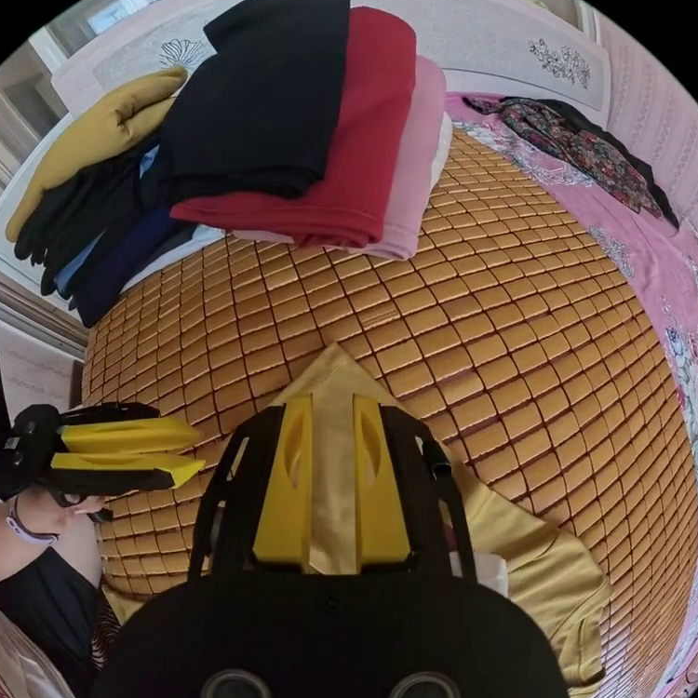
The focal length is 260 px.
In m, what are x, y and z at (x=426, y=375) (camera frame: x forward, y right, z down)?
(0.229, 0.070, 0.022)

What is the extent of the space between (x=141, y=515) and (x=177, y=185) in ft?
1.219

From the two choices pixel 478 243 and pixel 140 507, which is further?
pixel 478 243

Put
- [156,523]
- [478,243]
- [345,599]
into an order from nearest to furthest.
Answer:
[345,599] → [156,523] → [478,243]

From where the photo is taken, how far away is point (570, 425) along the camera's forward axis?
0.633ft

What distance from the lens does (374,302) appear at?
0.268m

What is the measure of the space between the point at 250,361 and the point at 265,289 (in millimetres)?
90

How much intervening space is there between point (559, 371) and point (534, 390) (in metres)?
0.041

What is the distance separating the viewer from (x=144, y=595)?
0.491ft

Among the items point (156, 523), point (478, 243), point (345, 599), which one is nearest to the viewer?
point (345, 599)

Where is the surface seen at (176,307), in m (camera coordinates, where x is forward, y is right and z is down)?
(0.311, -0.233, -0.065)

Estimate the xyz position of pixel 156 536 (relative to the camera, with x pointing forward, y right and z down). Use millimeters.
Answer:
(184, -209, 192)

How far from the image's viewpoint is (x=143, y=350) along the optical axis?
0.949 ft

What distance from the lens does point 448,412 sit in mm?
213

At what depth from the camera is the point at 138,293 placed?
34.6cm

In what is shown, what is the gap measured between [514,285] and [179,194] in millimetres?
386

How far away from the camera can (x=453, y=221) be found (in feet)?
1.021

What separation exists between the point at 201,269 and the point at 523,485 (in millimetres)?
456

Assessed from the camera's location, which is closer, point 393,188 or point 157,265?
point 393,188

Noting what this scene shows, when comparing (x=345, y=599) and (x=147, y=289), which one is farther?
(x=147, y=289)

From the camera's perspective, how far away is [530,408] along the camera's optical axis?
0.673 ft

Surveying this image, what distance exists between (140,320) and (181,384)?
16.0 centimetres

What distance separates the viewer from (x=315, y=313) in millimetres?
271
